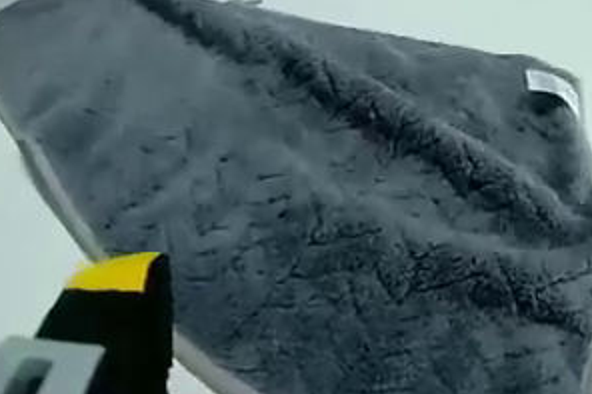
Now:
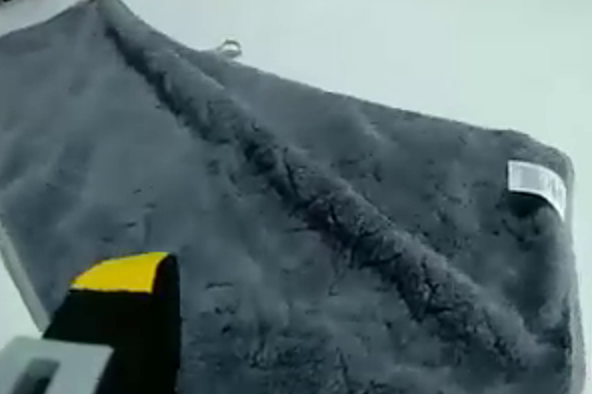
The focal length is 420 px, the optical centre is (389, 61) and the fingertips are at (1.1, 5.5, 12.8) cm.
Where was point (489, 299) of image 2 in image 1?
[525, 174]
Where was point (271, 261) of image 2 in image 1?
[316, 155]
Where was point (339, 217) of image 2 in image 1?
[380, 110]
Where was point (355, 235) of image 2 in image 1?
[396, 125]
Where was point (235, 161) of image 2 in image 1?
[272, 78]
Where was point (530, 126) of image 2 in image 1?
[537, 55]
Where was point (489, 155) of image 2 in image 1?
[503, 72]
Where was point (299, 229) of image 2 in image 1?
[341, 128]
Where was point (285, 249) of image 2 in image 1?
[328, 146]
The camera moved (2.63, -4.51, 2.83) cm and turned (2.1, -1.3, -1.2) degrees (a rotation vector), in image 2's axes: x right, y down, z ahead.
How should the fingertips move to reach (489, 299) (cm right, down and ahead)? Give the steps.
Match in image 1: (525, 174)
Lens distortion: too large to triangulate
Depth by eye ≈ 17.3 cm
Right of the camera ≈ 4.7 cm
Down from the camera ≈ 11.3 cm
From the fingertips = (right, down, depth) - fingertips = (4.7, 11.3, 17.3) - (1.1, 5.5, 12.8) = (3.6, 5.8, 4.5) cm
Is that point where the fingertips would close? no
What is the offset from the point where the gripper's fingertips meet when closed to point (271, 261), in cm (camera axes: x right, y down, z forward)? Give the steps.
Match in image 1: (316, 155)
Lens distortion: too large to triangulate
Depth by eye ≈ 19.4 cm
Right of the camera ≈ -6.2 cm
Down from the camera ≈ 10.3 cm
From the fingertips = (right, down, depth) - fingertips = (-6.2, 10.3, 19.4) - (1.1, 5.5, 12.8) = (-7.3, 4.8, 6.6) cm
Is that point where the fingertips would close? no
